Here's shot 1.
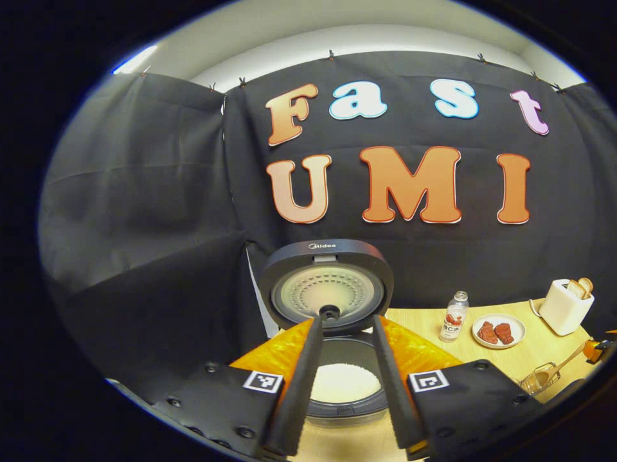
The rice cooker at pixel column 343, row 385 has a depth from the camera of 32.7 cm.
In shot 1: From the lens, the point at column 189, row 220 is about 80.0 cm away.
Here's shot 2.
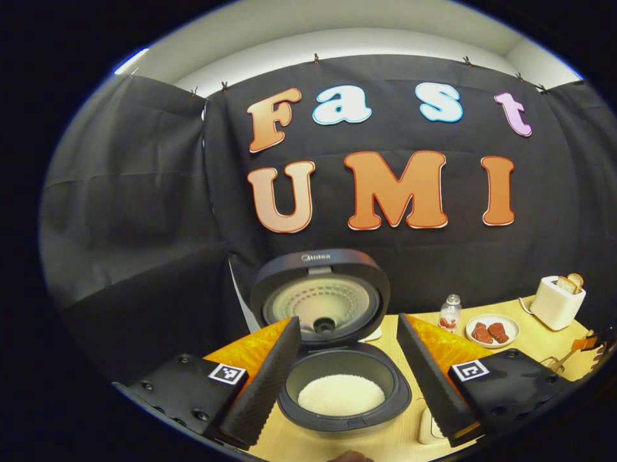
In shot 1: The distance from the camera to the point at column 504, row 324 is 37.8 cm.
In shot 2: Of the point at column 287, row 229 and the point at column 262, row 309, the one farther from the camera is the point at column 287, row 229.
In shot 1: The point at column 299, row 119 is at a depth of 76.6 cm.
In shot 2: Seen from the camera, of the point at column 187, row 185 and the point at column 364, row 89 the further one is the point at column 187, row 185.
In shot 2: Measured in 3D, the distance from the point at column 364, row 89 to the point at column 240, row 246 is 97.1 cm.
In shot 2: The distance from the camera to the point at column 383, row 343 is 54.0 cm.
